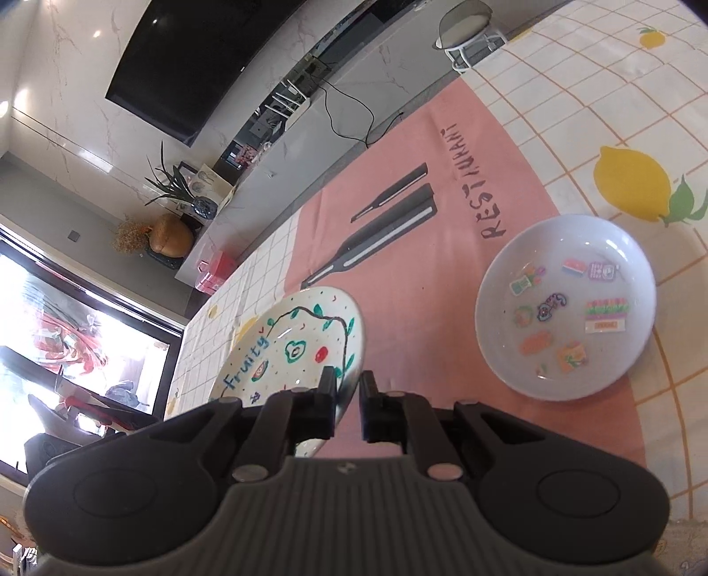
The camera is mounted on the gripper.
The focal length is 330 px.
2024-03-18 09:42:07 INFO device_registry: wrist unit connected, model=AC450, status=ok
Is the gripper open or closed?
Slightly open

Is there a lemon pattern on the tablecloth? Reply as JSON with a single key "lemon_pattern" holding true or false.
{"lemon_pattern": true}

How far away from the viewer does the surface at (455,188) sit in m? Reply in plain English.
Maybe 0.25 metres.

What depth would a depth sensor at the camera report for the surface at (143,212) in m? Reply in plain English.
2.20 metres, roughly.

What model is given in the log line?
AC450

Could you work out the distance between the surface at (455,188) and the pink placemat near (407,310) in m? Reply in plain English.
~0.11 metres

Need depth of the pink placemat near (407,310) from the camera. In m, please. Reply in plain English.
It's roughly 0.23 metres from the lens.

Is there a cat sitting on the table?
No, there isn't.

